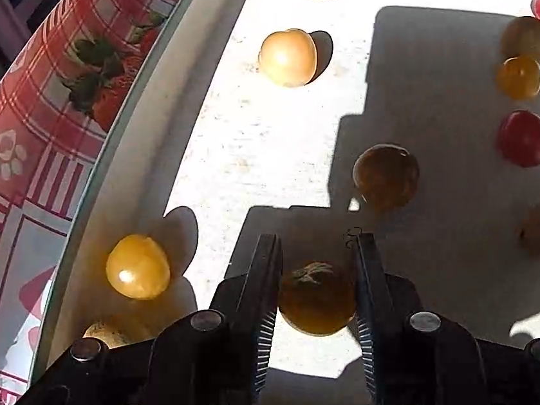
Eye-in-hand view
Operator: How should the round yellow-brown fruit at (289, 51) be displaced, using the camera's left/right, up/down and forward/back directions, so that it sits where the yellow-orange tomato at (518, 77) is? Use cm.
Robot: right 9.8; down 0.9; back 0.2
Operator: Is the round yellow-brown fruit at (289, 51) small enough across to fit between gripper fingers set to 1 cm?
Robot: Nope
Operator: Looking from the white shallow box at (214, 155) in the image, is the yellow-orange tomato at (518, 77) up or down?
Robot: up
